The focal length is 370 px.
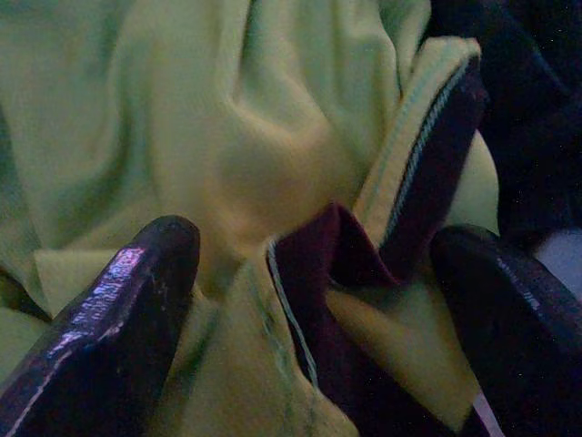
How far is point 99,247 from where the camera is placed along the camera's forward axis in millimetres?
103

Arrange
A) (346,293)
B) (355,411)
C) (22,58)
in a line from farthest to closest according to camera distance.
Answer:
(22,58)
(346,293)
(355,411)

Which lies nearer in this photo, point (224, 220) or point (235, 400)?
point (235, 400)

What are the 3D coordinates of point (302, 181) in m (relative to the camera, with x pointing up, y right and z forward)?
(0.010, 0.002, 0.099)

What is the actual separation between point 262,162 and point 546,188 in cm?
7.7

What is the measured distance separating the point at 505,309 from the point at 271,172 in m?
0.061

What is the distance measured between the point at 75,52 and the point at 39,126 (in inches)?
1.12

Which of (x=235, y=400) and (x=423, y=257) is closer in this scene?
(x=235, y=400)

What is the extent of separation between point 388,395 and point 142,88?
0.356ft

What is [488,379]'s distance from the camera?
0.248 feet

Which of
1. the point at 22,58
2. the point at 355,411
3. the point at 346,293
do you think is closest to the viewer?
the point at 355,411

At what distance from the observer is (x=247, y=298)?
0.080m

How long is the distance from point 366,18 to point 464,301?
3.67 inches

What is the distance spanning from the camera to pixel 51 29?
0.130m

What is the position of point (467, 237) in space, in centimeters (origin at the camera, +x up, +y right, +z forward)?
(-0.5, 4.2, 8.8)

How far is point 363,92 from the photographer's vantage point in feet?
0.361

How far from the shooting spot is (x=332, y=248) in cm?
8.5

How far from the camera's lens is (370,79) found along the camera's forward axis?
4.34 inches

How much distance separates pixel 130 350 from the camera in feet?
0.204

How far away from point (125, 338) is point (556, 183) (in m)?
0.109

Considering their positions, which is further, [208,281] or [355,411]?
[208,281]

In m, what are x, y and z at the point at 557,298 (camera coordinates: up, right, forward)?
(-0.014, 0.046, 0.064)

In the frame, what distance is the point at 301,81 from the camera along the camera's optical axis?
0.368 feet
